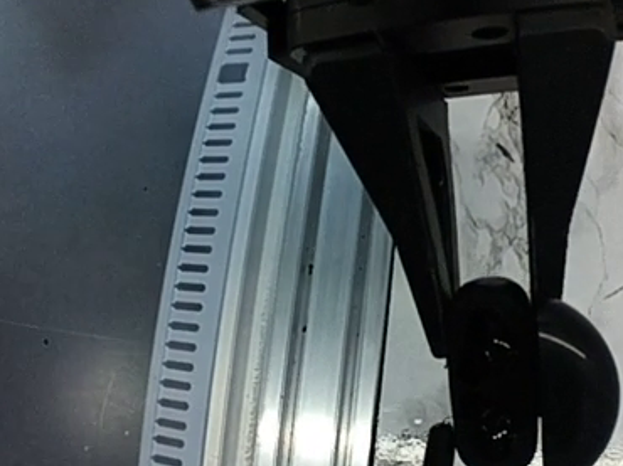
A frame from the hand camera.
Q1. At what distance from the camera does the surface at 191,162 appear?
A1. 34.5 centimeters

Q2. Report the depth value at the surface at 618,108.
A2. 29.0 centimeters

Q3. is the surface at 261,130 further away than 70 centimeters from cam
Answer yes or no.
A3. No

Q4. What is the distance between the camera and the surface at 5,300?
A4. 35.1 centimeters

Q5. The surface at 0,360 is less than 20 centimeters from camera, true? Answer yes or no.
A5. No

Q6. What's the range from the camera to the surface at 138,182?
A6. 35.0 centimeters

